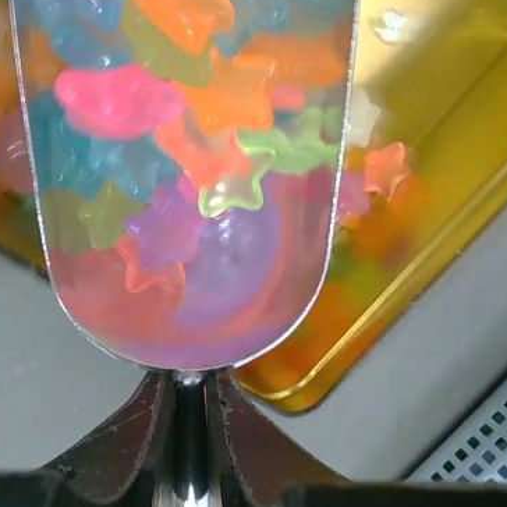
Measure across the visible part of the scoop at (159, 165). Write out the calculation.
Physical size ~ 6.1 cm
Opposite edges: (32, 165), (340, 165)
Size in pixels = 340 - 32 = 308 px
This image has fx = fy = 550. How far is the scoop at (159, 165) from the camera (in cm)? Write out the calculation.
Depth = focal length * physical size / size in pixels = 550 * 6.1 / 308 = 10.9 cm
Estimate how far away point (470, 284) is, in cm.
28.3
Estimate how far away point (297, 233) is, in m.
0.114
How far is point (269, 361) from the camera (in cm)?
19.7
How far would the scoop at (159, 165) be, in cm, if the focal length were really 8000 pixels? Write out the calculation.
Depth = focal length * physical size / size in pixels = 8000 * 6.1 / 308 = 158.4 cm
